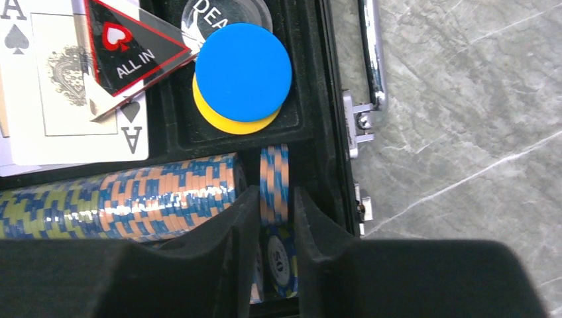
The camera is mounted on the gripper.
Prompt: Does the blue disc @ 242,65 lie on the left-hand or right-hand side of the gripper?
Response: Left.

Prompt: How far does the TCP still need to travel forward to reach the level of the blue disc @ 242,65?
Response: Around 2 in.

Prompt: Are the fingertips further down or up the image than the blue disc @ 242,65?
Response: Down.

